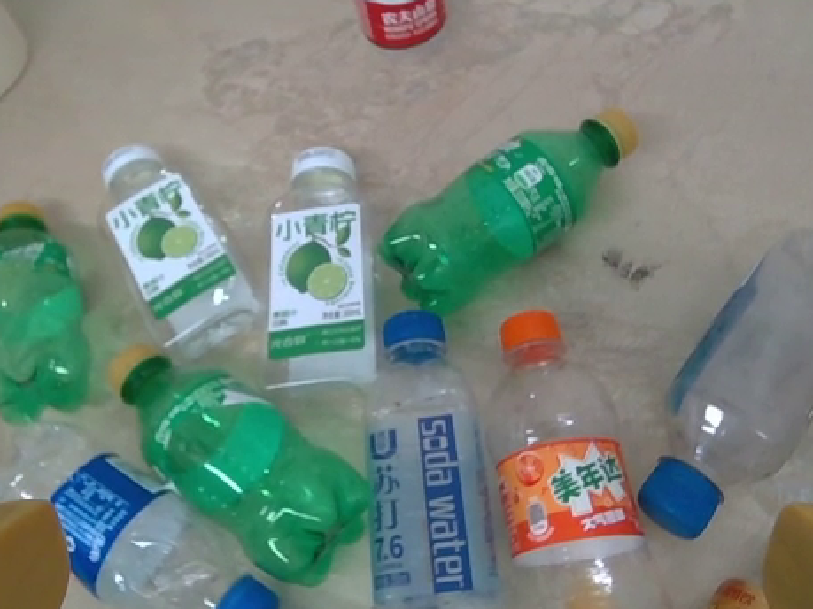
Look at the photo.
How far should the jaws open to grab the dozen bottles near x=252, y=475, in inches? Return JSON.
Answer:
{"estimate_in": 2.3}
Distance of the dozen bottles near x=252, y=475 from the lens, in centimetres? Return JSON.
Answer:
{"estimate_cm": 32.5}
